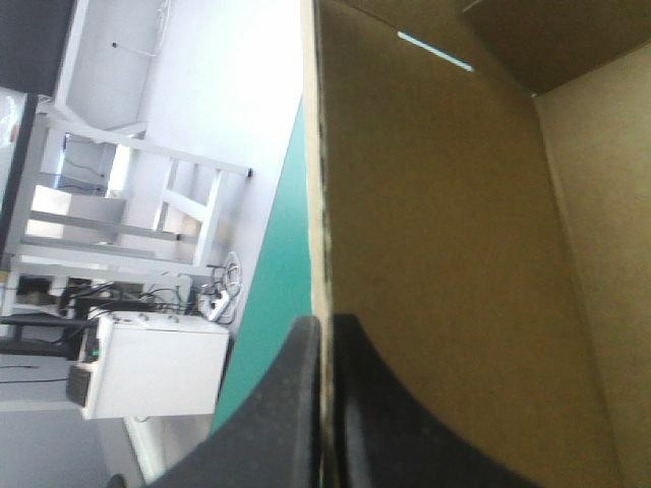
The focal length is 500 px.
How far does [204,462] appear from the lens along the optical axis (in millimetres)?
64

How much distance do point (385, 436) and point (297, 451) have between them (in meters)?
0.012

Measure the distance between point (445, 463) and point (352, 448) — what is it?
0.48 inches

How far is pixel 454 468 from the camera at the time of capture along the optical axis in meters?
0.061

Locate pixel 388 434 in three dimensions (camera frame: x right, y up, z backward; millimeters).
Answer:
(9, -30, -70)

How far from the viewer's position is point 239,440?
0.228 ft

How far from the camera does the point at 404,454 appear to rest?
6.5 centimetres

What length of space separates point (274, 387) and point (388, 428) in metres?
0.022

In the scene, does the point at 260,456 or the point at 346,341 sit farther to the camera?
the point at 346,341

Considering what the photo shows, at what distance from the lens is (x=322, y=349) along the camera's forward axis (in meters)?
0.102

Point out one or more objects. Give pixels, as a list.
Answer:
- wall (437,255)

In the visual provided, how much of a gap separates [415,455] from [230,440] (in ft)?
0.082

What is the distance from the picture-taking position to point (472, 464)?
0.062 m

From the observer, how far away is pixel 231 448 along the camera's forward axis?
0.222 ft

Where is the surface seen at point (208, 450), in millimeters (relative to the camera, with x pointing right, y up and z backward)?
(-15, -31, -67)

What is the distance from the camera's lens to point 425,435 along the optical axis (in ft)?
0.228

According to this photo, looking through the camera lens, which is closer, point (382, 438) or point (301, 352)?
point (382, 438)
